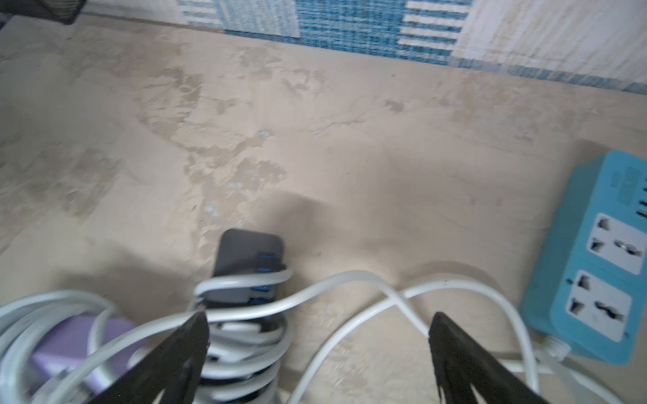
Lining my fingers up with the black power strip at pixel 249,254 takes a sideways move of 0.06 meters left.
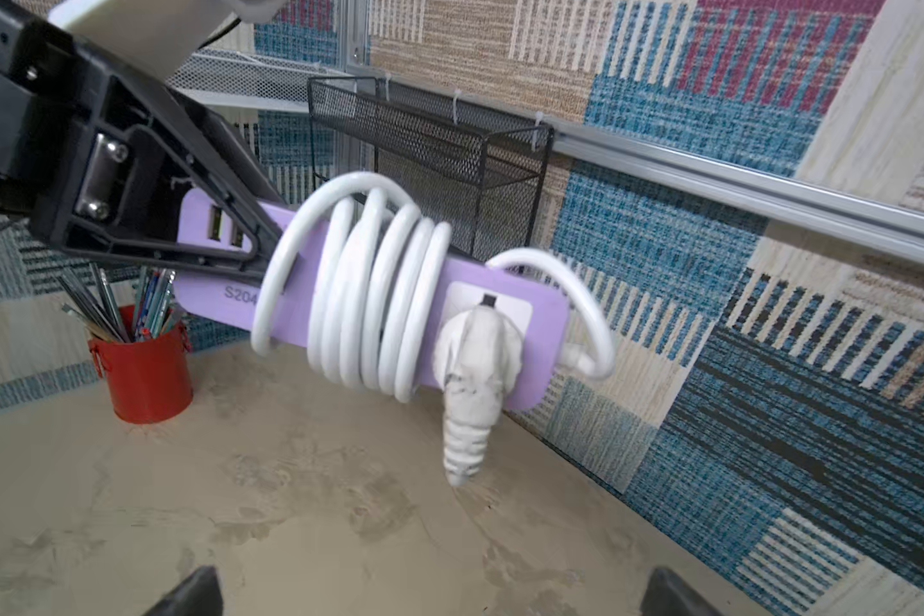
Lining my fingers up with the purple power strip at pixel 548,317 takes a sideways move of 0.04 meters right.
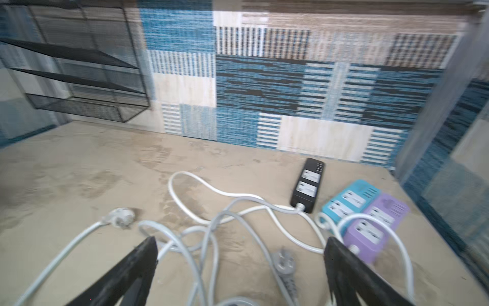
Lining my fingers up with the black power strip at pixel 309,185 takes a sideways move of 0.15 meters right.
